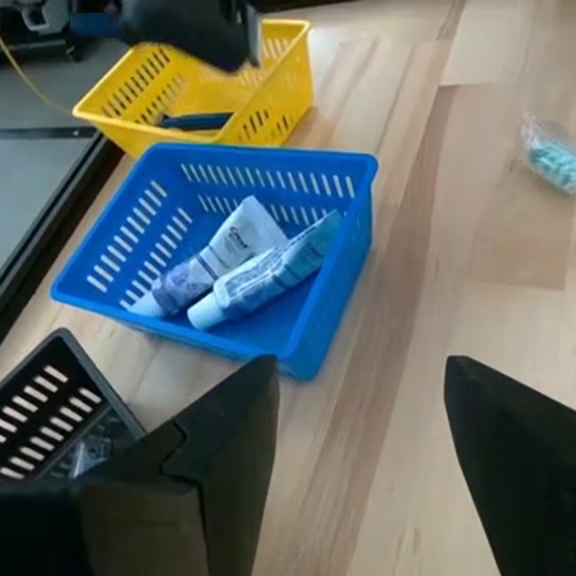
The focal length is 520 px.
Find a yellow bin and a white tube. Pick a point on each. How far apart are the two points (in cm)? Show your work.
Yellow bin: at (159, 82), depth ≈ 41.5 cm
White tube: at (279, 269), depth ≈ 27.6 cm
Difference in the image plane ≈ 19.0 cm
Depth difference = 41.5 − 27.6 = 13.9 cm
Total distance = √(difference in the image plane² + depth difference²) = √(19.0² + 13.9²) = 23.5 cm
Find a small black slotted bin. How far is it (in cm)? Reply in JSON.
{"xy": [52, 423], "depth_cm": 27.7}
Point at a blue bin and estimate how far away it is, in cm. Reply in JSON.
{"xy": [188, 183], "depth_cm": 32.4}
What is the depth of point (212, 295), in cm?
28.8
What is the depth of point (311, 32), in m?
0.432
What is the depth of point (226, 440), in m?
0.070
